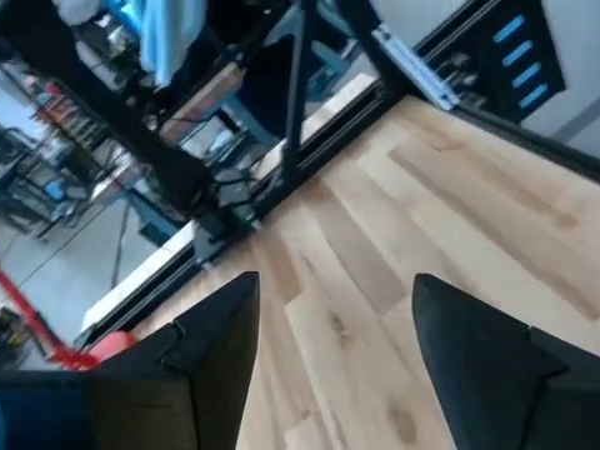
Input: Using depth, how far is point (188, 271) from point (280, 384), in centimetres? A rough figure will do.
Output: Approximately 33cm.
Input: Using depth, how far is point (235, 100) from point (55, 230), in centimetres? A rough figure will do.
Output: Approximately 510cm.
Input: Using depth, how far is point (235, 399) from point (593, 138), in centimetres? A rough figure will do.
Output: Approximately 175cm.
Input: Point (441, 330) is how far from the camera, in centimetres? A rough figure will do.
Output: Approximately 9cm.
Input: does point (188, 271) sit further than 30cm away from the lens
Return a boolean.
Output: True
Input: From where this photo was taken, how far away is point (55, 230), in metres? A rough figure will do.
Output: Approximately 5.73m.
